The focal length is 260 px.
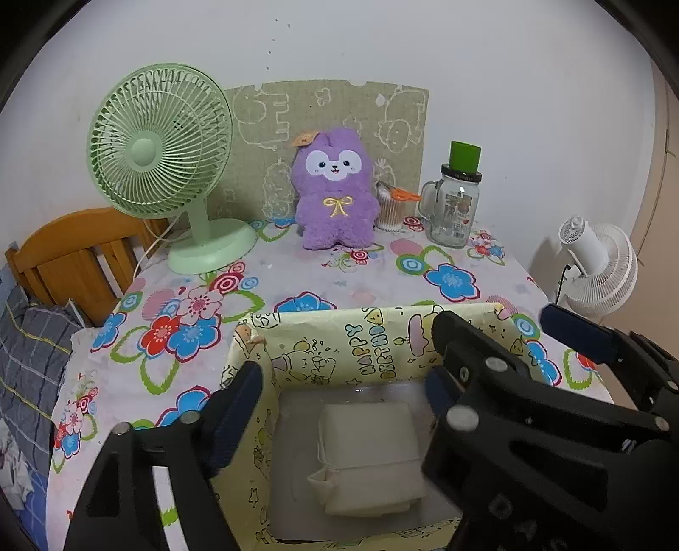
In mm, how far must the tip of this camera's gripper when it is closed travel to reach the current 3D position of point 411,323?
67

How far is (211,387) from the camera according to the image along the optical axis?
0.225 meters

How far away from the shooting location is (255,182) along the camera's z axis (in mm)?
465

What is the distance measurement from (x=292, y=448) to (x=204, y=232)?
1.211ft

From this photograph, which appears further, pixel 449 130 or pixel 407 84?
pixel 449 130

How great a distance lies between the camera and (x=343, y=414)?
17.8 cm

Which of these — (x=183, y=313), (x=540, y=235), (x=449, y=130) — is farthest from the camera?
(x=540, y=235)

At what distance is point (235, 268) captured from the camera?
37.8 cm

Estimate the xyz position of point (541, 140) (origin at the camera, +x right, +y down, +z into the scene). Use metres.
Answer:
(0.494, -0.386, 0.415)

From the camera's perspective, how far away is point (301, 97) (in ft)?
1.205

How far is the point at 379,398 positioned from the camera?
0.209 metres

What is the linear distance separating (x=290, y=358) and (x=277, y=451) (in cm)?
7.9

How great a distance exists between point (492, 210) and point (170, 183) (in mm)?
657

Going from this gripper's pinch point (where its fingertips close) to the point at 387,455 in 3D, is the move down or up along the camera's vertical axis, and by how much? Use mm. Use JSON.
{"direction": "down", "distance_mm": 74}

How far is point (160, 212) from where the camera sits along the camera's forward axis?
0.278 metres

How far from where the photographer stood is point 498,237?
594mm

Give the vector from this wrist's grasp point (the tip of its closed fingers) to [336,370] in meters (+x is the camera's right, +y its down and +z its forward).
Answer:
(-0.004, 0.022, 0.064)

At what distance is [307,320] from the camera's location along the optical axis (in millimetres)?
165

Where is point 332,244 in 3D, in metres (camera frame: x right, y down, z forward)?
(-0.016, -0.083, 0.413)

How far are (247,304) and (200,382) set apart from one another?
120mm

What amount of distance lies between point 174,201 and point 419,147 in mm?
448

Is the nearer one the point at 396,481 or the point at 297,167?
the point at 396,481

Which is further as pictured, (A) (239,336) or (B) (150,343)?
(B) (150,343)

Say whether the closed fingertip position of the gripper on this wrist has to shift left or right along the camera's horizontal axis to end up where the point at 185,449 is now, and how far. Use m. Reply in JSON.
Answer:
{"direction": "left", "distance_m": 0.044}

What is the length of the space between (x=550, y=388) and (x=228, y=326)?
305 mm

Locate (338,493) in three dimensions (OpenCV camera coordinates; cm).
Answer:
(-0.2, 12.5, 13.1)

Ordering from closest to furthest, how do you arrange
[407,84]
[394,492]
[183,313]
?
[394,492]
[183,313]
[407,84]
